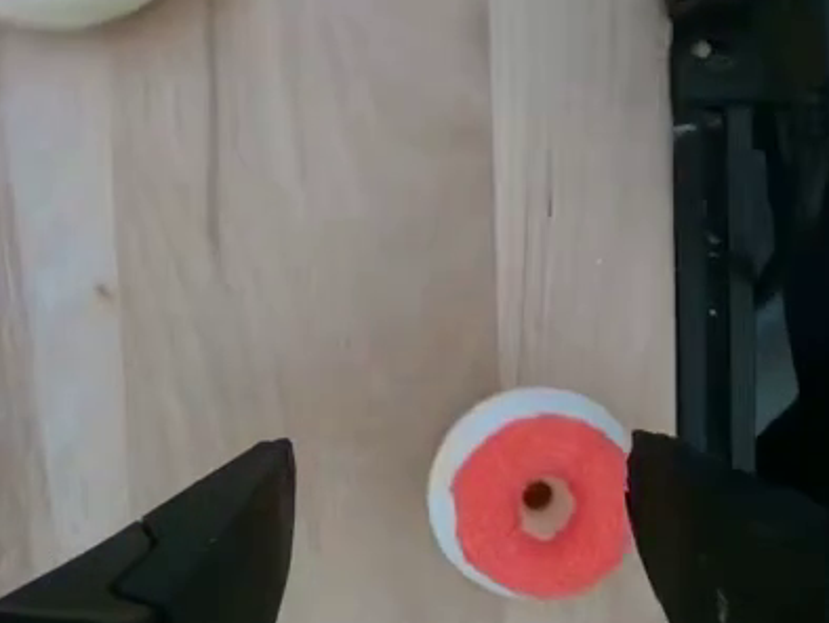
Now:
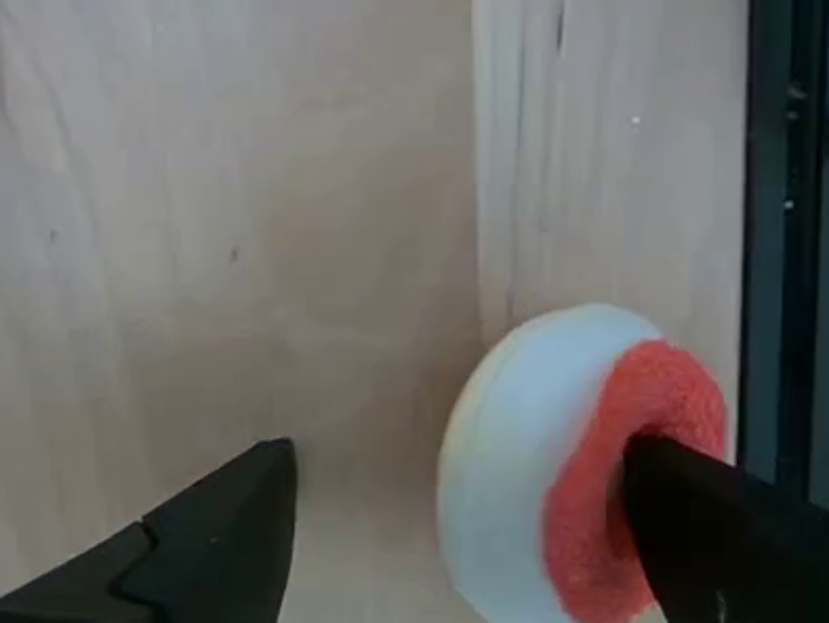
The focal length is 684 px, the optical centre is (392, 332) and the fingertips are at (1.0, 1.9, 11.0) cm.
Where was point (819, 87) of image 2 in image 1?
[725, 236]
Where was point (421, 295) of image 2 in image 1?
[459, 369]
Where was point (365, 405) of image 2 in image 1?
[420, 434]
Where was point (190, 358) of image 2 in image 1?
[317, 400]
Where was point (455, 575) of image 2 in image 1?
[445, 553]
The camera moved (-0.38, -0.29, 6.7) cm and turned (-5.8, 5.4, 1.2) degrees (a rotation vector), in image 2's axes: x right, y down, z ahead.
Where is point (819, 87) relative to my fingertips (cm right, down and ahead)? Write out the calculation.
Match in image 1: (725, 236)
Lens distortion: small
Corrected for the turn = (725, 236) rotated by (5.8, -5.4, -1.2) degrees = (651, 163)
Parallax in x = 651 - 819 = -168 px
Pixels from centre = 651 - 392 = 259 px
Depth = (focal length × move right - pixels from centre × move ahead) / parallax = (684 × (-0.38) - 259 × 6.7) / (-168) = (-259.92 - 1735.3) / (-168) = -1995.22 / (-168) = 11.9 cm
Right of the camera = (x - centre x) × depth / focal length = (819 - 392) × 11.9 / 684 = 7.4 cm
Down from the camera = (y - centre y) × depth / focal length = (87 - 332) × 11.9 / 684 = -4.3 cm
From the fingertips = (right, down, depth) - fingertips = (7.4, -4.3, 11.9) - (1.0, 1.9, 11.0) = (6.4, -6.2, 0.9) cm
Would the fingertips close on that exact spot? no
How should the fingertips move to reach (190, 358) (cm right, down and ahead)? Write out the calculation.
Match in image 1: (317, 400)
Lens distortion: small
Corrected for the turn = (317, 400) rotated by (5.8, -5.4, -1.2) degrees = (252, 333)
Parallax in x = 252 - 190 = 62 px
Pixels from centre = 252 - 392 = -140 px
Depth = (focal length × move right - pixels from centre × move ahead) / parallax = (684 × (-0.38) - (-140) × 6.7) / 62 = (-259.92 - (-938)) / 62 = 678.08 / 62 = 10.9 cm
Right of the camera = (x - centre x) × depth / focal length = (190 - 392) × 10.9 / 684 = -3.2 cm
Down from the camera = (y - centre y) × depth / focal length = (358 - 332) × 10.9 / 684 = 0.4 cm
From the fingertips = (right, down, depth) - fingertips = (-3.2, 0.4, 10.9) - (1.0, 1.9, 11.0) = (-4.2, -1.5, -0.1) cm
Would the fingertips close on that exact spot? maybe
